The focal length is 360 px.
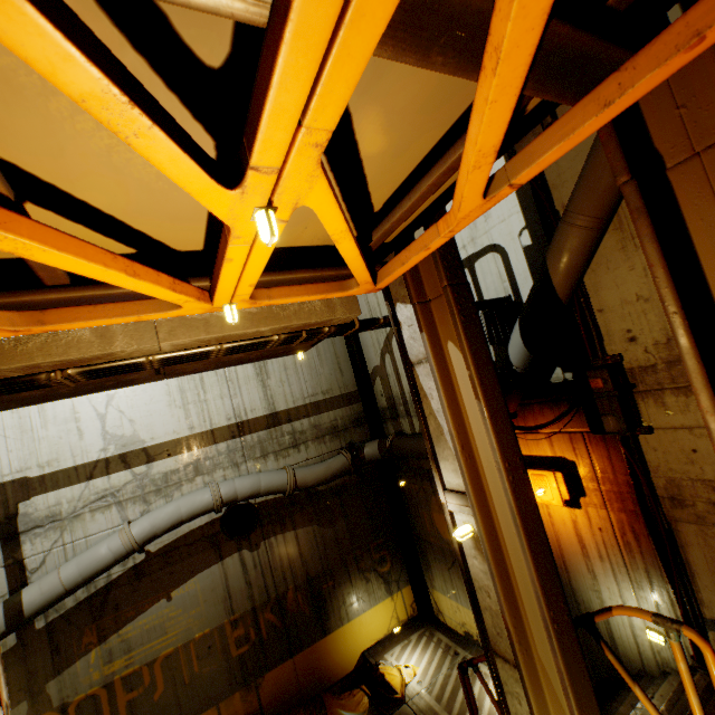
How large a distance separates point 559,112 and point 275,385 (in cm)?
763

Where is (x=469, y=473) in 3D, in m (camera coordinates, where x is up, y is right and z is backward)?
(-1.01, 0.99, -3.14)

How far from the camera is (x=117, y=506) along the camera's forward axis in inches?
286

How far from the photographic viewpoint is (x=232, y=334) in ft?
10.9

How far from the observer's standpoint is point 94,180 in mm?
1477

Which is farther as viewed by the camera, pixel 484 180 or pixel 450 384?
pixel 450 384

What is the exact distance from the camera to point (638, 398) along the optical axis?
4.36 m

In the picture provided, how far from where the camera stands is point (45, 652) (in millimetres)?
6395

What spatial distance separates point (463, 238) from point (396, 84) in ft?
17.1

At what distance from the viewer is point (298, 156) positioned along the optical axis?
1.13 m

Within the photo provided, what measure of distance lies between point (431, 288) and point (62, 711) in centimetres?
959

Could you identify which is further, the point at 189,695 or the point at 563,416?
the point at 189,695

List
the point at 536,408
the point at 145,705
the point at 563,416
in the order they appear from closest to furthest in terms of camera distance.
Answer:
1. the point at 563,416
2. the point at 536,408
3. the point at 145,705

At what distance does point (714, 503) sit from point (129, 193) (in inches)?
234

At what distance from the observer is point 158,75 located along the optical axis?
1127mm

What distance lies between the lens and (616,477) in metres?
4.77

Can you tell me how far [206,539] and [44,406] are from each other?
425 cm

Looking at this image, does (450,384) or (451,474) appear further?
(451,474)

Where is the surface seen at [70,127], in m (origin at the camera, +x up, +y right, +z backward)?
(0.78, -0.98, -1.22)

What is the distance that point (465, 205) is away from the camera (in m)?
1.79

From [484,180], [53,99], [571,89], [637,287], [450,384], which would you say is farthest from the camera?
[637,287]

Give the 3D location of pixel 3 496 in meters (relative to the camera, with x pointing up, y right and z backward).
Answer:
(-2.56, -6.50, -6.57)

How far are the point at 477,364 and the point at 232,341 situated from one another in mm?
2346
